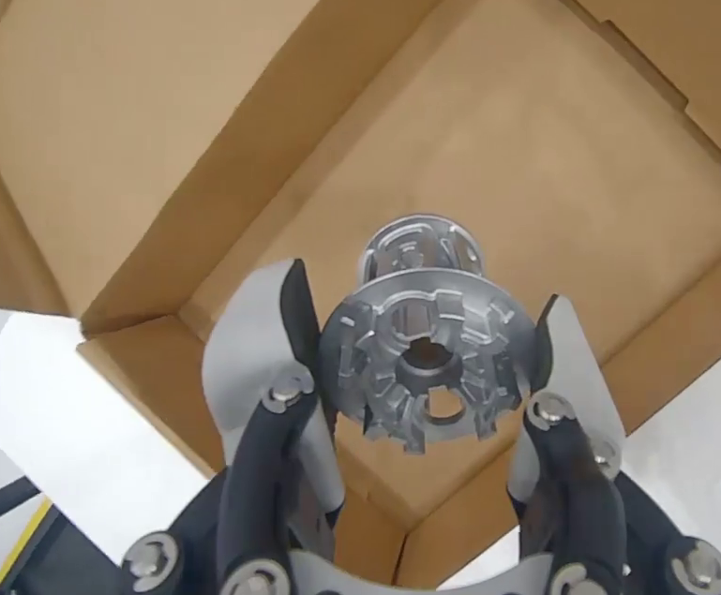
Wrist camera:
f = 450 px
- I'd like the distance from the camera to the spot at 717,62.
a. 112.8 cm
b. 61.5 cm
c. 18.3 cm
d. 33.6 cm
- c. 18.3 cm
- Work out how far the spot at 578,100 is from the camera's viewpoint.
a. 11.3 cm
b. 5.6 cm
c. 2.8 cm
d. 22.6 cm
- d. 22.6 cm
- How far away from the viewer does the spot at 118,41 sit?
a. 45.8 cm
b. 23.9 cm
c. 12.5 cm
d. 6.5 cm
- b. 23.9 cm
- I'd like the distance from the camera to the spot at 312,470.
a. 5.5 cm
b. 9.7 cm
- b. 9.7 cm
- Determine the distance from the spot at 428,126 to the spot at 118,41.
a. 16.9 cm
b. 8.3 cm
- a. 16.9 cm
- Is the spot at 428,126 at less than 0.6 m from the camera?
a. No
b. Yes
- b. Yes
